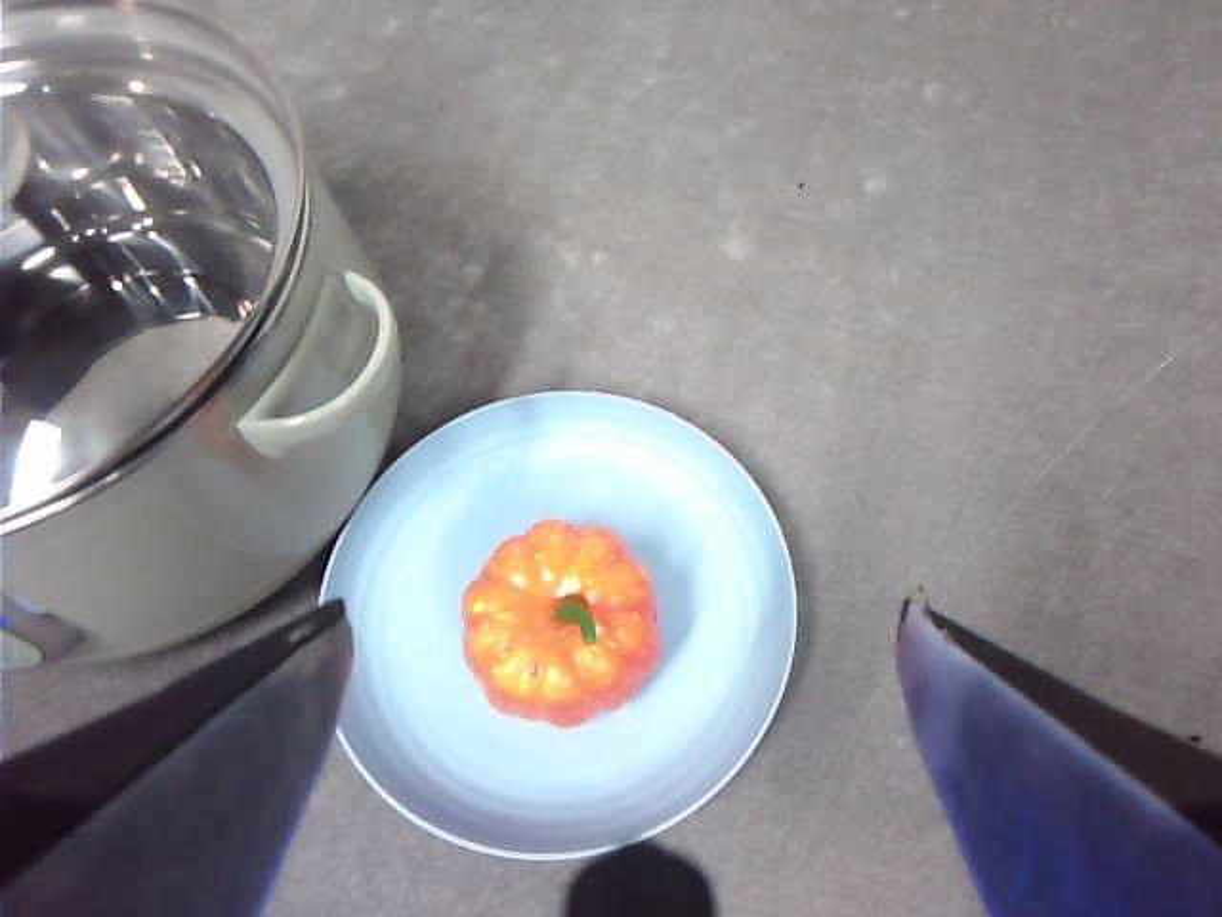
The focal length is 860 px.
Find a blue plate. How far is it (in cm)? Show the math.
Pixel: (503, 784)
Endpoints: (534, 394), (590, 853)
Size in pixels = sqrt((590 - 534)**2 + (853 - 394)**2) = 462 px
Real size ~ 19.8 cm
Depth = focal length * real size / size in pixels = 860 * 19.8 / 462 = 36.9 cm
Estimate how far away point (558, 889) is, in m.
0.336
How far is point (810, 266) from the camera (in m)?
0.466
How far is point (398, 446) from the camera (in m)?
0.428
